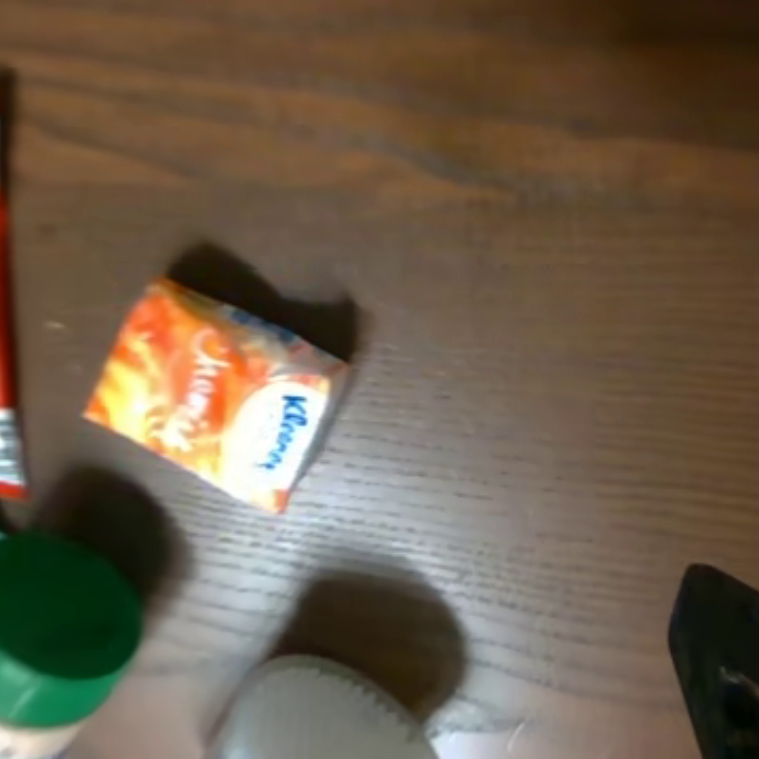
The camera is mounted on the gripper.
Hey, the place where the small orange tissue pack near (220,388) is: how would the green-lidded jar near (55,597) have to move to get there, in the camera's left/right, up/down and forward/back?
=> 62mm right, then 74mm up, then 27mm back
is a 40mm opening between the fingers wide enough for the small orange tissue pack? Write 1 for yes and 0 for no.
=> 0
